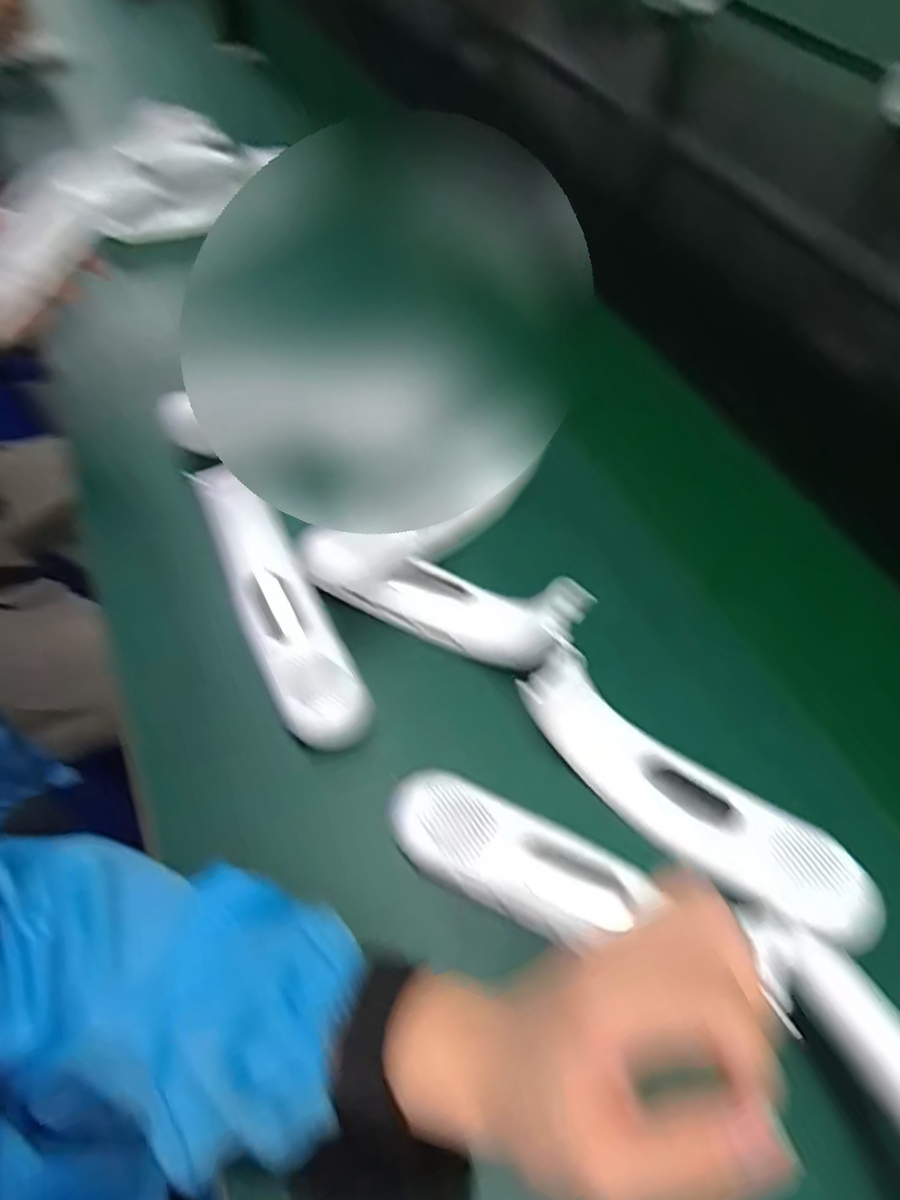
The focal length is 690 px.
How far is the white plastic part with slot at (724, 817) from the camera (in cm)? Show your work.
Endpoints: (525, 680), (878, 940)
Real size: about 23.2 cm
Size in pixels = sqrt((878 - 525)^2 + (940 - 680)^2) = 438 px
Distance = focal length * real size / size in pixels = 690 * 23.2 / 438 = 36.5 cm
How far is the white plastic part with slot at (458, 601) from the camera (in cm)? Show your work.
Endpoints: (300, 551), (582, 620)
Real size: about 18.7 cm
Size in pixels = sqrt((582 - 300)^2 + (620 - 551)^2) = 290 px
Distance = focal length * real size / size in pixels = 690 * 18.7 / 290 = 44.5 cm
